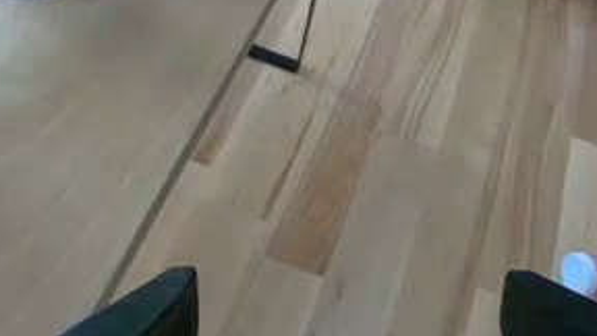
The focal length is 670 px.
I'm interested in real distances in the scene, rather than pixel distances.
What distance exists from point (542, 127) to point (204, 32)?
11.55 inches

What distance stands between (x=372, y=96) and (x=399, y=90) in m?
0.022

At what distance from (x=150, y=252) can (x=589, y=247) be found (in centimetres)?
27.9

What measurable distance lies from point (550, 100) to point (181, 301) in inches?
18.23

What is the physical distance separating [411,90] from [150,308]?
0.420 meters

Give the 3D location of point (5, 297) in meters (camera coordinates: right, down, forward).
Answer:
(-0.094, 0.042, 0.215)

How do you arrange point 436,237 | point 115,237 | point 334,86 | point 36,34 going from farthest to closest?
point 334,86 → point 436,237 → point 36,34 → point 115,237

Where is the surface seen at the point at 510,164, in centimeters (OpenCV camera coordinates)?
(14.7, -0.2, 46.2)

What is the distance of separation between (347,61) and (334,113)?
0.165 ft

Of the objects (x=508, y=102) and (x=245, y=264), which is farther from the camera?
(x=508, y=102)

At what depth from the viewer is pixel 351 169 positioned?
44.4cm

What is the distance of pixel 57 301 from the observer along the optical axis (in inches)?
8.51

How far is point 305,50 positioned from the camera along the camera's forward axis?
49.8 cm

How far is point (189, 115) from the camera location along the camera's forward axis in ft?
0.870

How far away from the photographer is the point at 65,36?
0.279 metres

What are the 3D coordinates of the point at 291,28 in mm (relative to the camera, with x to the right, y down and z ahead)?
(-5, -105, 507)

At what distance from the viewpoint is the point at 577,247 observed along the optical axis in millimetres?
432

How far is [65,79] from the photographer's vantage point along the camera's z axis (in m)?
0.266

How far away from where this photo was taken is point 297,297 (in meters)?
0.388

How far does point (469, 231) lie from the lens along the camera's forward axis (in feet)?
1.405

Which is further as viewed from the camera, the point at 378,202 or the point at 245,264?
the point at 378,202

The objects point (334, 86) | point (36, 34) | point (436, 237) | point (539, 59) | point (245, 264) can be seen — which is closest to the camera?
point (36, 34)
